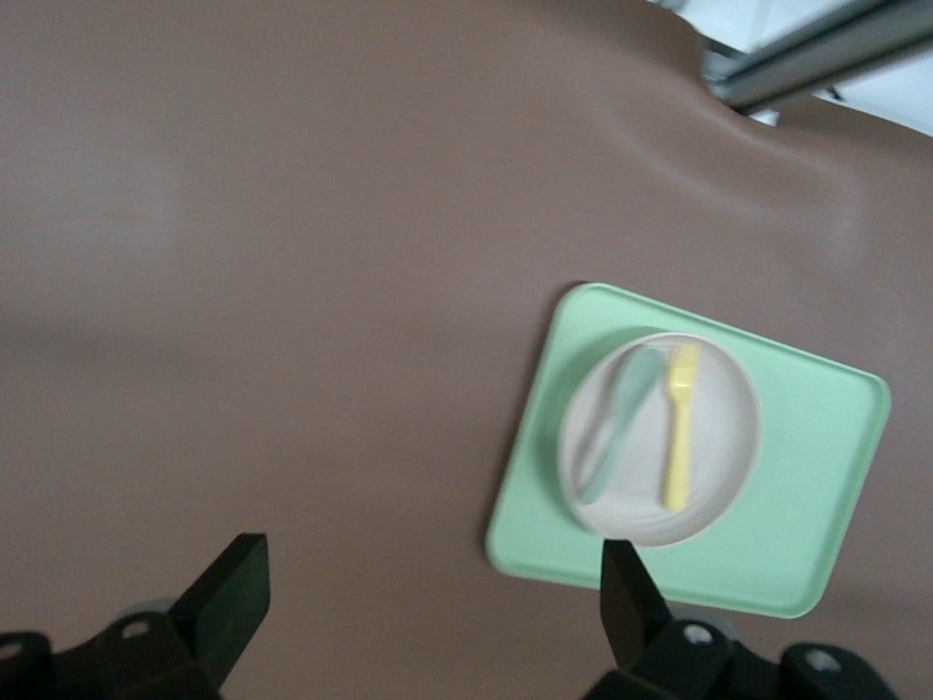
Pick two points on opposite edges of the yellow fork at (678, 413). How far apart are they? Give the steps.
Physical span ≈ 15.5 cm
Edge pixels: (672, 510), (683, 345)
Apparent span = √((683 − 672)² + (510 − 345)²) = 165 px
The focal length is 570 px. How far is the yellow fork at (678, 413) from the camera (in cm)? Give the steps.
Depth = focal length × physical span ÷ apparent span = 570 × 15.5 ÷ 165 = 53.5 cm
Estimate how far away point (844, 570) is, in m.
0.603
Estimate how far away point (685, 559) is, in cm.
54.9
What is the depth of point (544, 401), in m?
0.487
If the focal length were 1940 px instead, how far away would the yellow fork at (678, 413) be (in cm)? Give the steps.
Depth = focal length × physical span ÷ apparent span = 1940 × 15.5 ÷ 165 = 182.2 cm
